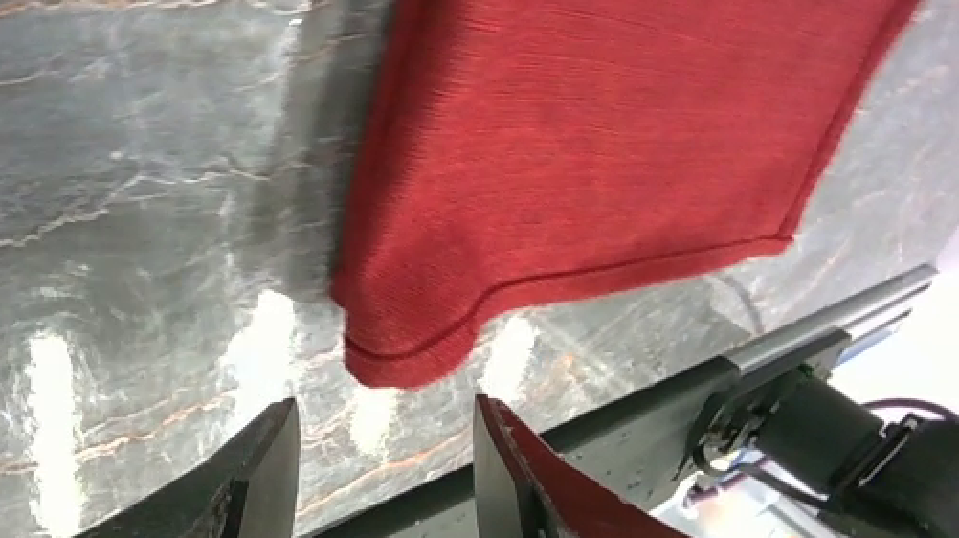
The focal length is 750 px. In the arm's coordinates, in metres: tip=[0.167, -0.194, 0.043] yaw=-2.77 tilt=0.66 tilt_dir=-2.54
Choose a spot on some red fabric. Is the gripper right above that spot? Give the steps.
Red fabric: at (638, 44)
Where the gripper would land: (279, 309)
Error right in the picture ≈ 0.110 m
Error up in the picture ≈ 0.035 m
Picture right, in the arm's axes = (cos(yaw), sin(yaw)) = (cos(-2.77), sin(-2.77)) = (-0.932, -0.363)
Picture up, in the arm's axes = (-sin(yaw), cos(yaw)) = (0.363, -0.932)
Move = error right * picture right + error up * picture up = 0.110 * (-0.932, -0.363) + 0.035 * (0.363, -0.932) = (-0.090, -0.073) m
New position = tip + move = (0.167, -0.194) + (-0.090, -0.073) = (0.077, -0.267) m
Distance to move = sqrt((-0.090)^2 + (-0.073)^2) = 0.116 m
Lined up (within 0.02 m)? 0.116 >= 0.02, so no
